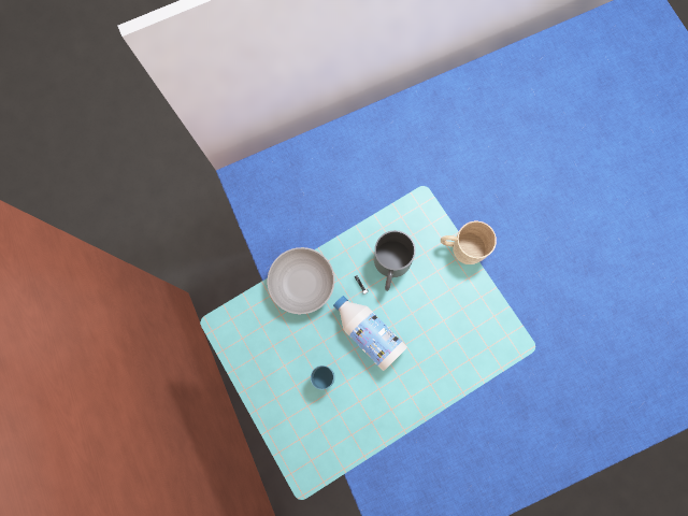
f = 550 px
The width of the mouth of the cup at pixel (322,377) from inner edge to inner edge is 4.3 cm.
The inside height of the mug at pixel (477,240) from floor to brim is 7.5 cm.
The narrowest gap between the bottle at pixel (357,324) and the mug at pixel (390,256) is 4.8 cm.
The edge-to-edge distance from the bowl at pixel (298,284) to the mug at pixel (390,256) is 8.7 cm.
